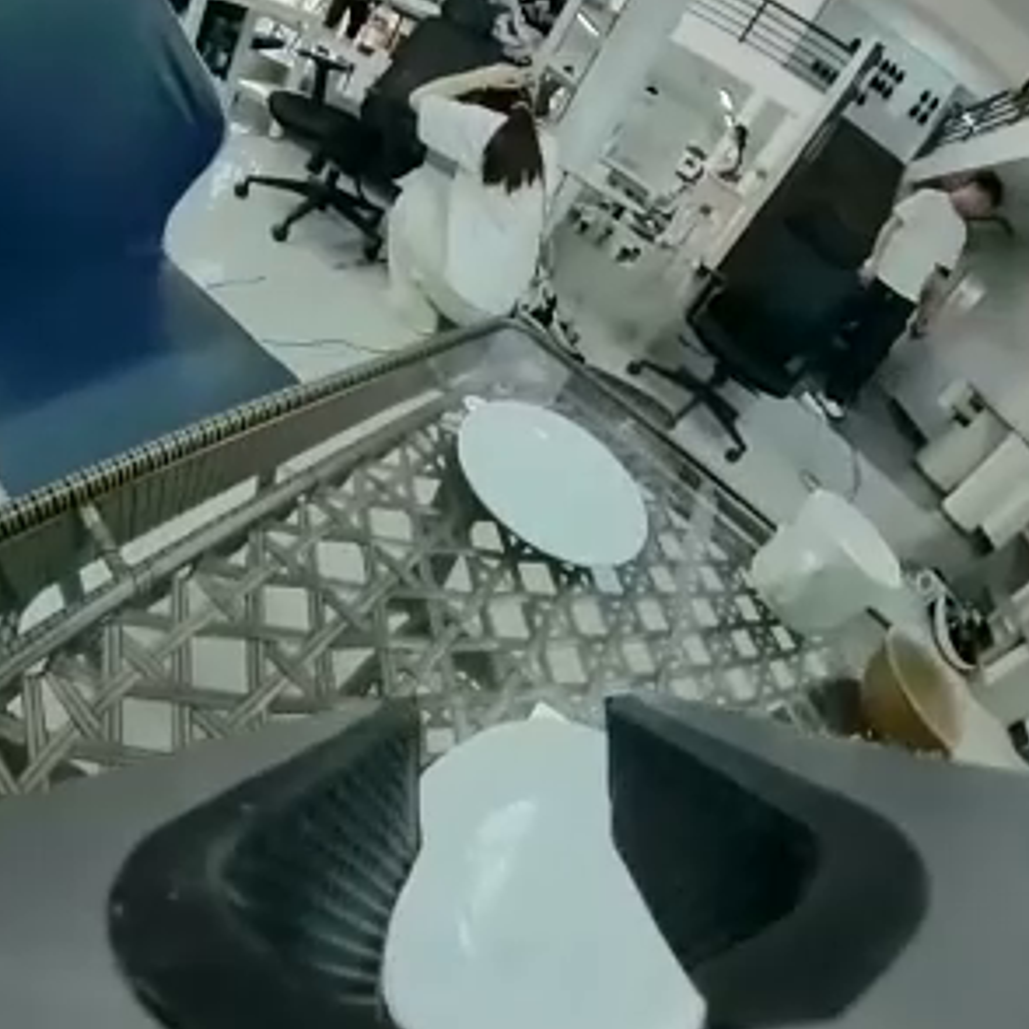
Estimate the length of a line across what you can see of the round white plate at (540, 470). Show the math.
Real size ≈ 15.6 cm
Edges: (462, 423), (642, 544)
Size in pixels = √((642 - 462)² + (544 - 423)²) = 217 px
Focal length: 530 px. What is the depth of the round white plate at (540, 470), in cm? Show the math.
Depth = focal length × real size / size in pixels = 530 × 15.6 / 217 = 38.1 cm
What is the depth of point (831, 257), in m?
2.186
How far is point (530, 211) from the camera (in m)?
1.597
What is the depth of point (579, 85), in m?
2.386
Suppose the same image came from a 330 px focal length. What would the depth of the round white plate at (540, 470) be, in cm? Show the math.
Depth = focal length × real size / size in pixels = 330 × 15.6 / 217 = 23.7 cm
